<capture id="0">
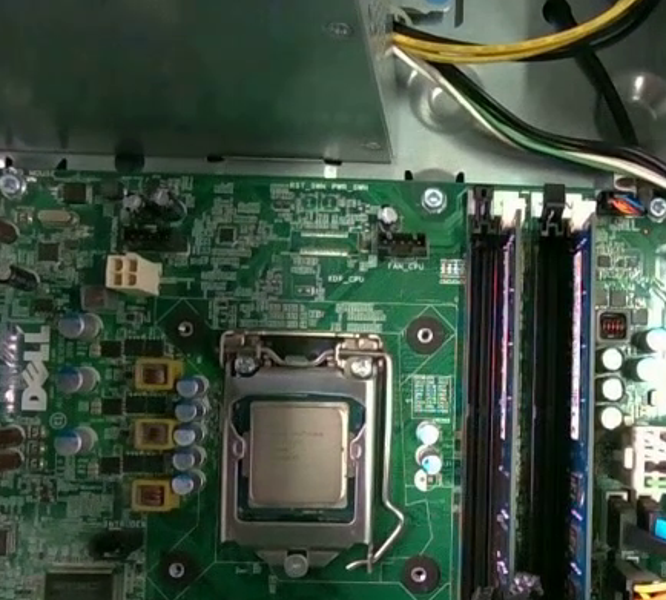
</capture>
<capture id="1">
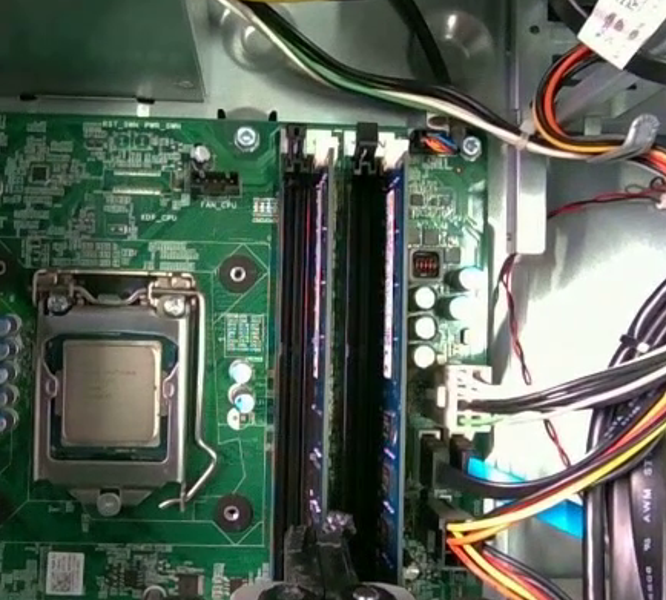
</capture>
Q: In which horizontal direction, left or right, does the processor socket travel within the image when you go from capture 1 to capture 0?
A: Right.
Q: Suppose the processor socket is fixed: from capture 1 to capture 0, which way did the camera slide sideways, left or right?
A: Left.
